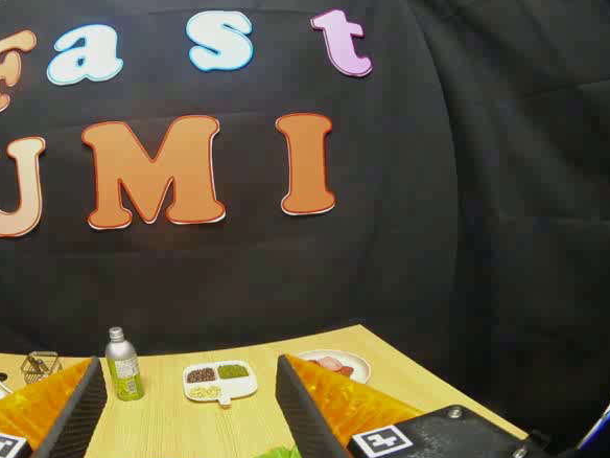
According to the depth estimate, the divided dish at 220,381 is 668 millimeters from the camera.
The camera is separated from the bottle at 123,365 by 534 millimeters.
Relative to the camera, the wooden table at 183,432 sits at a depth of 494 millimeters.
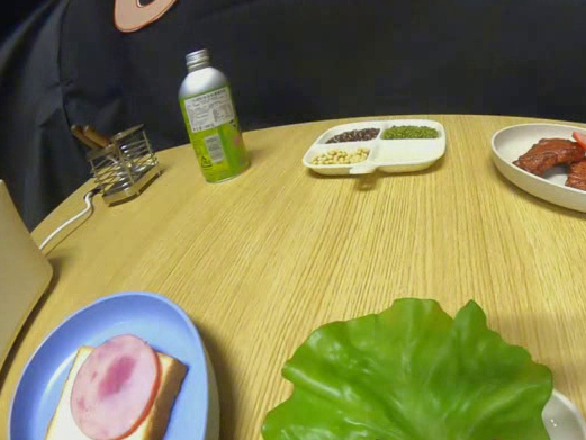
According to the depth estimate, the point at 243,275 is 290 millimeters from the camera.
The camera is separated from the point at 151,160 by 581 millimeters.
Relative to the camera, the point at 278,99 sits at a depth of 720 millimeters.
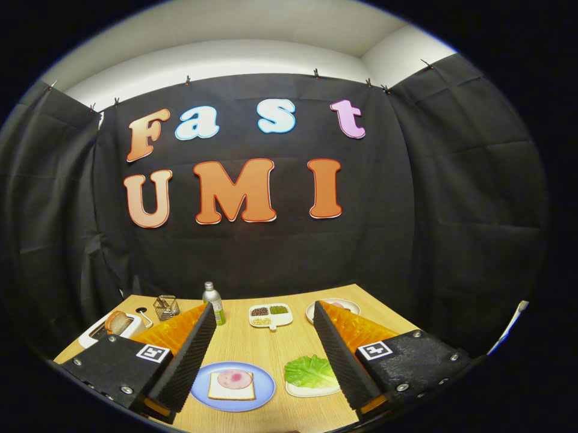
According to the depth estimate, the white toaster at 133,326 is 282 millimeters from the camera.
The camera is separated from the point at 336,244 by 918 millimeters.
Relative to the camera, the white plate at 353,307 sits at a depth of 654 millimeters.
